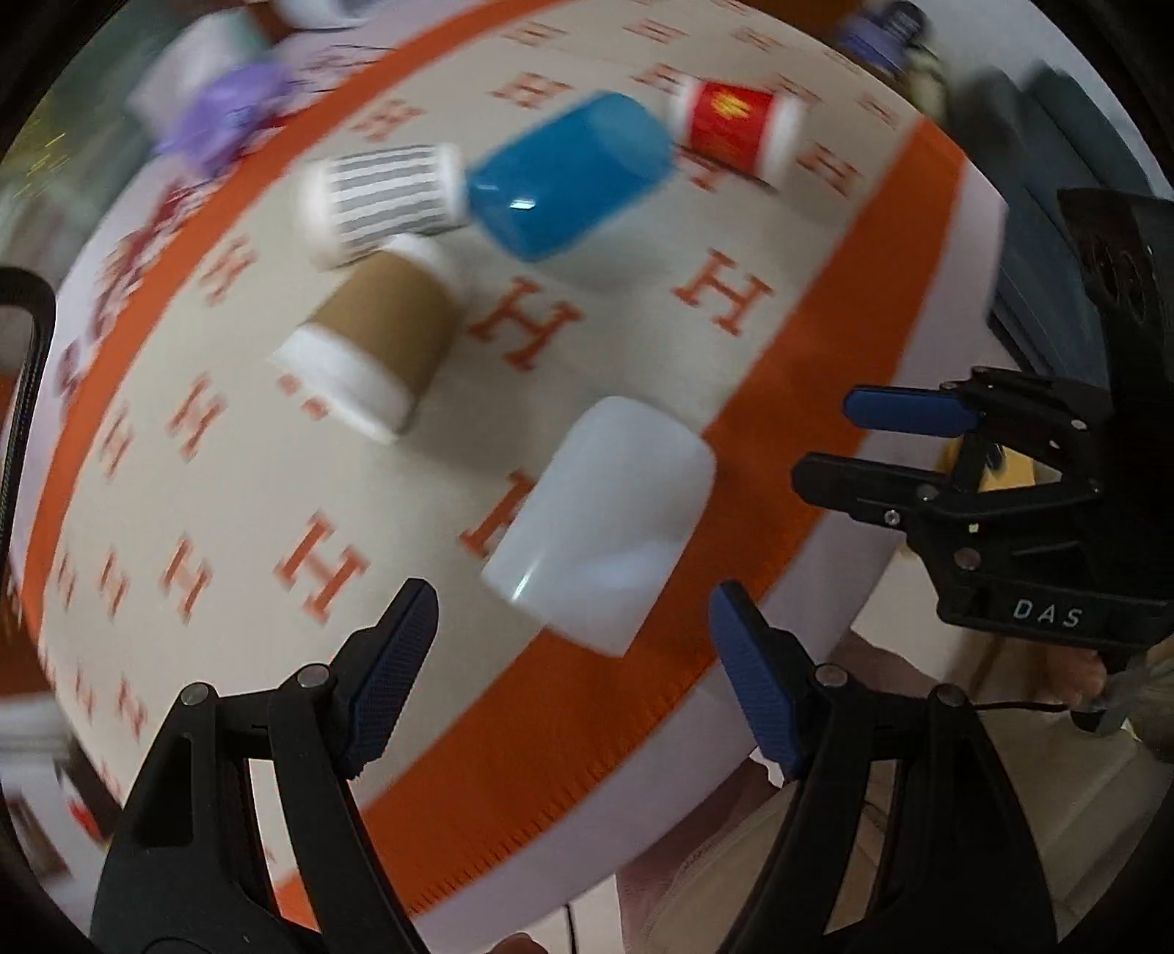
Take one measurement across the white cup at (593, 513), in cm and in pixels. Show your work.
Physical size ≈ 6.2 cm
Edges: (539, 482), (676, 561)
Size in the image = √((676 − 539)² + (561 − 482)²) = 158 px
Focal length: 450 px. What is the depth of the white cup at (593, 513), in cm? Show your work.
Depth = focal length × physical size / size in the image = 450 × 6.2 / 158 = 17.7 cm
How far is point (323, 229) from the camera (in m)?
0.181
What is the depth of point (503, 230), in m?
0.205
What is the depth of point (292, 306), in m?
0.231
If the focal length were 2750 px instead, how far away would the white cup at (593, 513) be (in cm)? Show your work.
Depth = focal length × physical size / size in the image = 2750 × 6.2 / 158 = 107.9 cm
